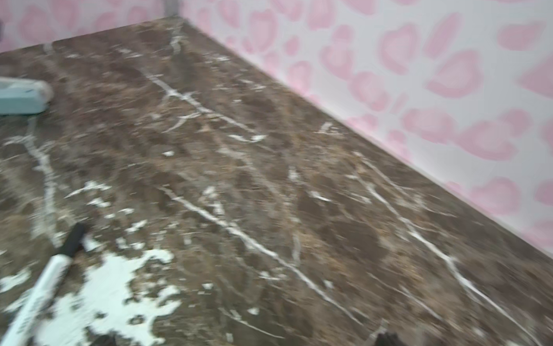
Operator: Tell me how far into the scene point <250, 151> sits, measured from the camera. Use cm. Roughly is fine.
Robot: Somewhere near 40 centimetres.
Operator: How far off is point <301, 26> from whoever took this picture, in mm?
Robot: Close to 526 millimetres.
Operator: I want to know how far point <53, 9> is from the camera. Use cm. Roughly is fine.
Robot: Approximately 51 centimetres.
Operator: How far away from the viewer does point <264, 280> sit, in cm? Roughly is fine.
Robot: About 28 centimetres.
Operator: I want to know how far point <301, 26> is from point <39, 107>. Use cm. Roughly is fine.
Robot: Best guess: 45 centimetres.
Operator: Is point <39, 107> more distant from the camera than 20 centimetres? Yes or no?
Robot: Yes
